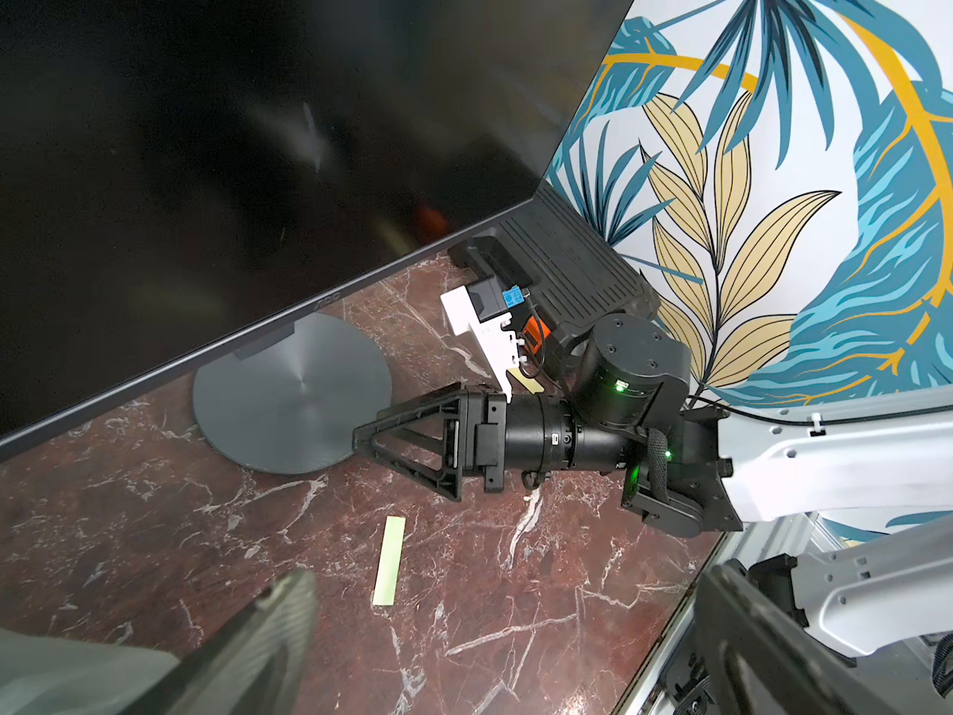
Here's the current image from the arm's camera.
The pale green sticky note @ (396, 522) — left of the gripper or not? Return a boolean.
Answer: True
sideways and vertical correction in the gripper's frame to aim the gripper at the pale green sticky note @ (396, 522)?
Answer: 11.3 cm left, 24.6 cm down
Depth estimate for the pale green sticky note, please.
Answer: 41.8 cm
